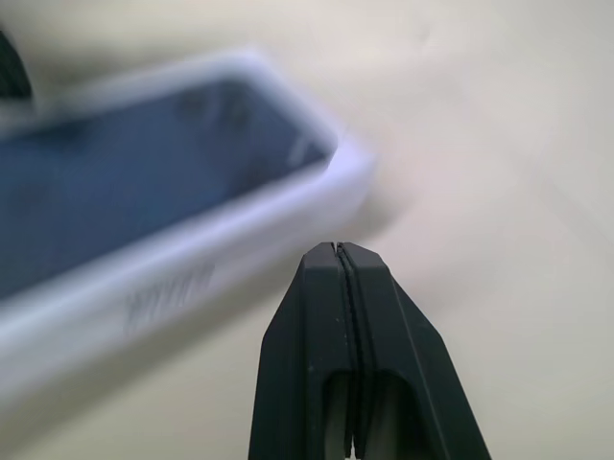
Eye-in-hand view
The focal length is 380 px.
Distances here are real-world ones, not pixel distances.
How long would a straight line from the spot at column 412, row 319 to the spot at column 398, row 306 be? 0.3 centimetres
The spot at column 398, row 306 — depth? 6.8 centimetres
Camera-to-spot at column 436, row 360 range? 6.1 centimetres
What is the distance between the camera and the spot at column 412, row 319? 6.6 centimetres
I need the actual distance from the spot at column 340, row 319 to the spot at column 384, row 281, not the on-screen one. 1.3 centimetres
